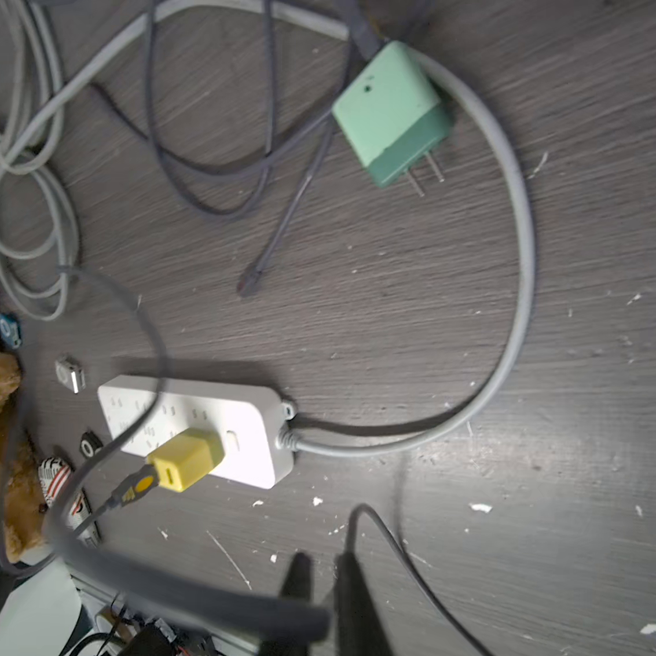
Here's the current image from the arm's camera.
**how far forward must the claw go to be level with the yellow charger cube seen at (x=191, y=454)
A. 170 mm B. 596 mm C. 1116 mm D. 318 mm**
A.

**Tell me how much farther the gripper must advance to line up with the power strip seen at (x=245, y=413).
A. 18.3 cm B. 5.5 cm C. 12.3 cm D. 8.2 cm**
A.

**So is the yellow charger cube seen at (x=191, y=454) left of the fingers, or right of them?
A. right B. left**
B.

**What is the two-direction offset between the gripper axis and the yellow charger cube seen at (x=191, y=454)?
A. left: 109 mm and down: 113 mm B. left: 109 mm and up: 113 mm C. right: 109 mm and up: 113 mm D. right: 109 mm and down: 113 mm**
A.

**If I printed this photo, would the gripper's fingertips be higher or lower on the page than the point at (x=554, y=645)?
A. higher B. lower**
A.

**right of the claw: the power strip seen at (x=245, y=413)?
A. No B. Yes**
A.

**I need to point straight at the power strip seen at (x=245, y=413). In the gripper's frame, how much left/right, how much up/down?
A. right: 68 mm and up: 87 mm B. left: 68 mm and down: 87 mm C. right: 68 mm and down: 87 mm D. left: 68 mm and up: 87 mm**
B.

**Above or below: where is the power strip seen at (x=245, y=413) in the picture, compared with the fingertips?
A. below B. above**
B.

